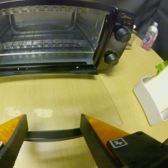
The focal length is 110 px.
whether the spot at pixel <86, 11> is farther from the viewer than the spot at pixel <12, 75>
No.
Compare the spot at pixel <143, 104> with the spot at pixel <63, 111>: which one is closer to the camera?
The spot at pixel <63, 111>.
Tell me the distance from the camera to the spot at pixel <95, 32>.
8.7 inches.
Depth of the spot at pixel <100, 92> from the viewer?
9.9 inches.
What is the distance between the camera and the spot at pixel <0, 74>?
7.3 inches.
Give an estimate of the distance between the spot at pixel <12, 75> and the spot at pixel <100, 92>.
7.9 inches.
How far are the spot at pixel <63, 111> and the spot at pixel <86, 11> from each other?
8.5 inches.
